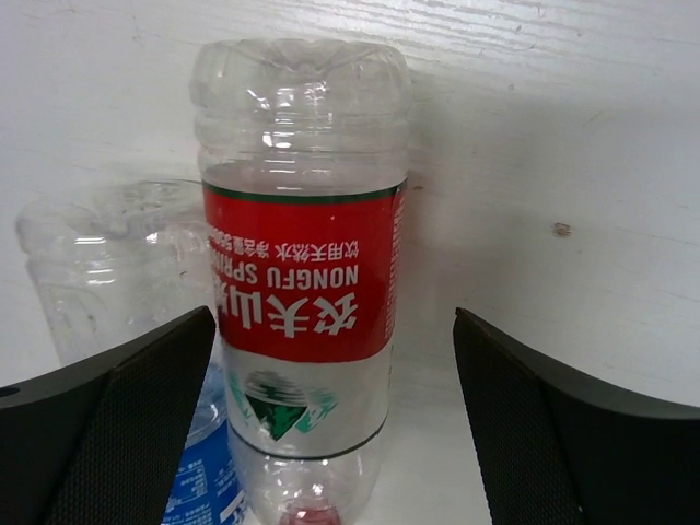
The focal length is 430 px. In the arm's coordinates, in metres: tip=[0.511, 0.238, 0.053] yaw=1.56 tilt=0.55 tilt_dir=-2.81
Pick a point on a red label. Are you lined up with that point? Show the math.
Red label: pixel (304, 265)
Spot straight below the gripper: (332, 316)
Offset right in the picture ≈ 0.000 m
Offset up in the picture ≈ 0.029 m
Picture right, in the arm's axes = (cos(yaw), sin(yaw)) = (cos(1.56), sin(1.56)) = (0.011, 1.000)
Picture up, in the arm's axes = (-sin(yaw), cos(yaw)) = (-1.000, 0.011)
Move = offset right · picture right + offset up · picture up = 0.000 · (0.011, 1.000) + 0.029 · (-1.000, 0.011) = (-0.029, 0.000) m
New position = tip + move = (0.511, 0.238) + (-0.029, 0.000) = (0.482, 0.238) m
Distance to move = √((-0.029)² + 0.000²) = 0.029 m
Lined up (within 0.02 m)? 0.029 ≥ 0.02, so no
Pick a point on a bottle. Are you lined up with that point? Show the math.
Bottle: pixel (302, 123)
Spot straight below the gripper: (332, 316)
Offset right in the picture ≈ -0.001 m
Offset up in the picture ≈ 0.065 m
Picture right, in the arm's axes = (cos(yaw), sin(yaw)) = (cos(1.56), sin(1.56)) = (0.011, 1.000)
Picture up, in the arm's axes = (-sin(yaw), cos(yaw)) = (-1.000, 0.011)
Move = offset right · picture right + offset up · picture up = -0.001 · (0.011, 1.000) + 0.065 · (-1.000, 0.011) = (-0.065, 0.000) m
New position = tip + move = (0.511, 0.238) + (-0.065, 0.000) = (0.446, 0.238) m
Distance to move = √((-0.065)² + 0.000²) = 0.065 m
Lined up (within 0.02 m)? 0.065 ≥ 0.02, so no
